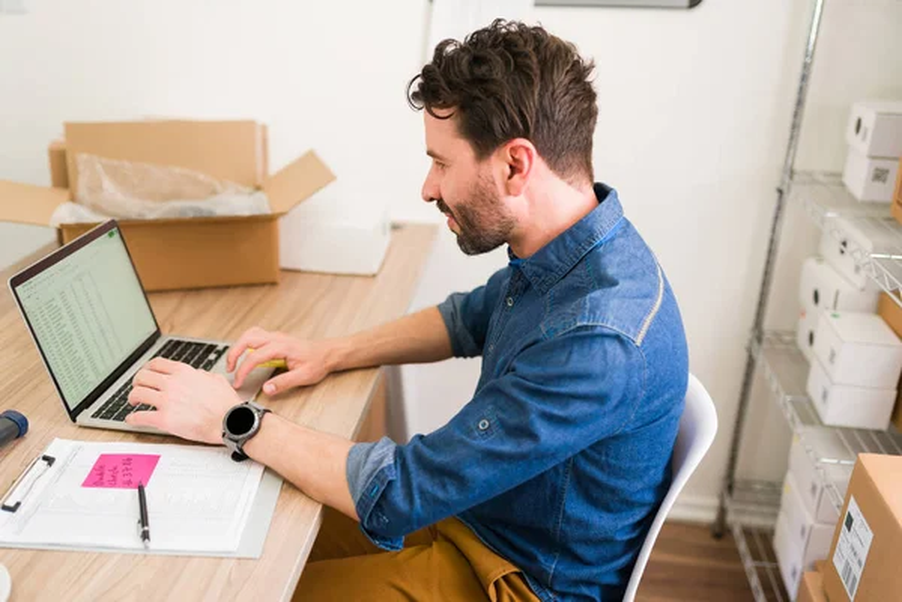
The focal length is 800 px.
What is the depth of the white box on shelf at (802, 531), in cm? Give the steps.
Opposite edges: (787, 475), (794, 601)
Actual size across the line of sight: about 28.0 cm
Size in the image = sqrt((794 - 787)^2 + (601 - 475)^2) = 126 px
Depth = focal length * actual size / size in the image = 800 * 28.0 / 126 = 177.8 cm
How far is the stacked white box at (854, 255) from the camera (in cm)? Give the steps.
Opposite edges: (819, 252), (901, 252)
Actual size across the line of sight: about 17.3 cm
Size in the image = 901 - 819 = 82 px
Depth = focal length * actual size / size in the image = 800 * 17.3 / 82 = 168.8 cm
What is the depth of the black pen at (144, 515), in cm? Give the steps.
Opposite edges: (142, 483), (145, 547)
Actual size across the line of sight: about 7.6 cm
Size in the image = sqrt((145 - 142)^2 + (547 - 483)^2) = 64 px
Depth = focal length * actual size / size in the image = 800 * 7.6 / 64 = 95.0 cm
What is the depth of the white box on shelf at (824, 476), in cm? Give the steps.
Opposite edges: (820, 428), (821, 523)
Actual size across the line of sight: about 19.7 cm
Size in the image = sqrt((821 - 820)^2 + (523 - 428)^2) = 95 px
Depth = focal length * actual size / size in the image = 800 * 19.7 / 95 = 165.9 cm
